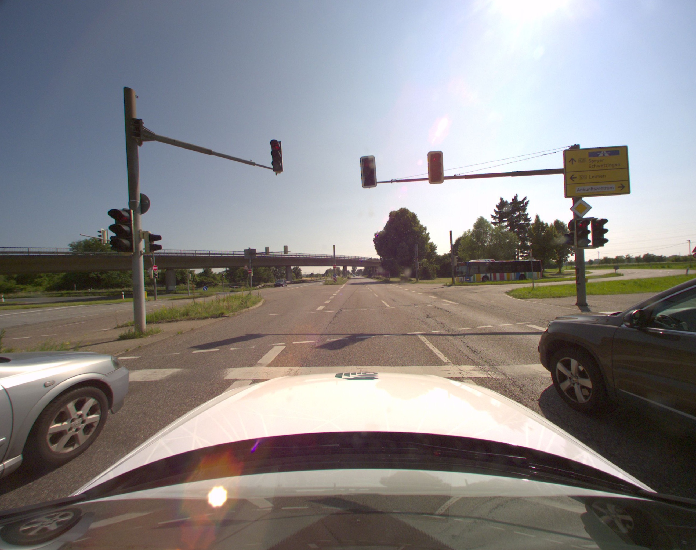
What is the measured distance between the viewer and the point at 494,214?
200ft

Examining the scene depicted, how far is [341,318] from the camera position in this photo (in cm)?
917

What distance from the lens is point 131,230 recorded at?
684 centimetres

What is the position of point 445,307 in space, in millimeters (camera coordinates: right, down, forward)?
(4094, 1475, 11451)

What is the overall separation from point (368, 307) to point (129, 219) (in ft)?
29.1

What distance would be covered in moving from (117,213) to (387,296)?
48.1 feet

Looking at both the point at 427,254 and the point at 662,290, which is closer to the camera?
the point at 662,290

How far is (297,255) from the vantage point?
69.9 metres

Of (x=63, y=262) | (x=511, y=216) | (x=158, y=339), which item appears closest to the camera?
(x=158, y=339)

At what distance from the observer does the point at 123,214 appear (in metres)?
6.87

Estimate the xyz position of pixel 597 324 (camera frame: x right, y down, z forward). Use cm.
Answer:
(243, 51, 259)

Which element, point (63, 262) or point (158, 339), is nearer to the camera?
point (158, 339)

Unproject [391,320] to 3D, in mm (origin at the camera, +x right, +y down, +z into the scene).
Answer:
(1262, 1514, 8505)

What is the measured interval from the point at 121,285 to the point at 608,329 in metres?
97.0

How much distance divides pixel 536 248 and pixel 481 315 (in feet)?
170

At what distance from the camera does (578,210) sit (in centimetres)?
1101

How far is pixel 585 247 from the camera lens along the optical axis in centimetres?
1086

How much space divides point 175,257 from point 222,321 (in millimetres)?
46569

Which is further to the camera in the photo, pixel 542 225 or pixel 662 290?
pixel 542 225

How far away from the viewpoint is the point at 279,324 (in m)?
8.27

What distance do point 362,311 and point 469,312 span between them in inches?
164

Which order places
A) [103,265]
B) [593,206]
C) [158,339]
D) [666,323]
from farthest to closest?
[103,265]
[593,206]
[158,339]
[666,323]

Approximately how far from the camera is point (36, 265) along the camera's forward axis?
37.3m
